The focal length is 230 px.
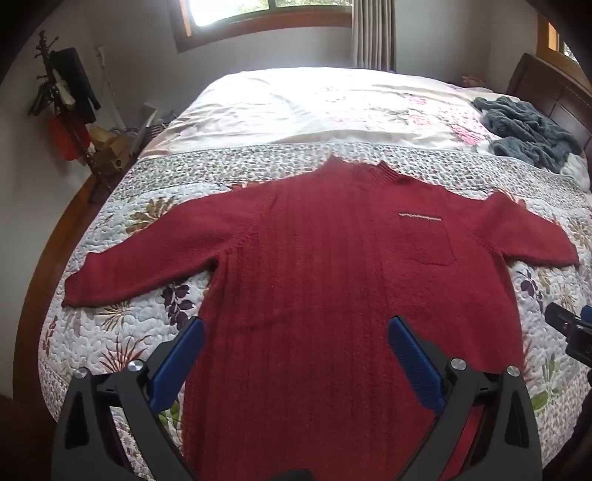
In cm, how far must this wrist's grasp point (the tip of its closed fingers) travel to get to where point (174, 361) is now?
7.4

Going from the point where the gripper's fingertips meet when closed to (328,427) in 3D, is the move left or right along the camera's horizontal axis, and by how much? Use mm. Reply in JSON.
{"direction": "right", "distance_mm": 33}

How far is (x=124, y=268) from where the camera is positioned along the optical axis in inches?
12.56

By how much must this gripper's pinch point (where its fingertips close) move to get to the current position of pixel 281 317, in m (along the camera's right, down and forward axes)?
(-0.017, 0.043, 0.130)

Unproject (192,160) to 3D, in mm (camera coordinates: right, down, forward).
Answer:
(-272, -240, 518)

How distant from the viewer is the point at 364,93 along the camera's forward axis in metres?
0.741

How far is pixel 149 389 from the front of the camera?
0.190 feet

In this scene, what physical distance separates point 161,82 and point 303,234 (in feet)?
7.259

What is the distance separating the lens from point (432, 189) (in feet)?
1.266

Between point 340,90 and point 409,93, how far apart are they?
0.318 metres

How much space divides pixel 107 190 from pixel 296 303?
6.361 feet

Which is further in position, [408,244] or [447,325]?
[408,244]

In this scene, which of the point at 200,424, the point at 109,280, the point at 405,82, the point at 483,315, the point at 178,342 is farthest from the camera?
the point at 405,82

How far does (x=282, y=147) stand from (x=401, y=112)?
0.481 meters

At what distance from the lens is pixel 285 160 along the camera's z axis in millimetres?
491

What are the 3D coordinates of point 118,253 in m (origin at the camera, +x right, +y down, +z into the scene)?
(-0.345, 0.004, 0.342)

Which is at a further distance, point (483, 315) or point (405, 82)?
point (405, 82)

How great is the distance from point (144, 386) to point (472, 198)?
1.889ft

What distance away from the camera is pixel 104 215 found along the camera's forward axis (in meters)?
0.444

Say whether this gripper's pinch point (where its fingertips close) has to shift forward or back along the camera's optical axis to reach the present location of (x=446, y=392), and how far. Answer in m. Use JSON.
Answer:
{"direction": "back", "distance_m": 0.075}

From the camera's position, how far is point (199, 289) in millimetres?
288

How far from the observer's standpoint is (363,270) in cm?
29.3

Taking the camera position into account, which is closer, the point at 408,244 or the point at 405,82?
the point at 408,244

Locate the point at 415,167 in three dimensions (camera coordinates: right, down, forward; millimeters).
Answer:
(275, -193, 447)

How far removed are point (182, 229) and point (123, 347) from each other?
0.710 feet

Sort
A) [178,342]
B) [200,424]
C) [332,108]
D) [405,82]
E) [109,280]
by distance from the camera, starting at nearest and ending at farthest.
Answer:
[178,342]
[200,424]
[109,280]
[332,108]
[405,82]

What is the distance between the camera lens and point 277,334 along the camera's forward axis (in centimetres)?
24.8
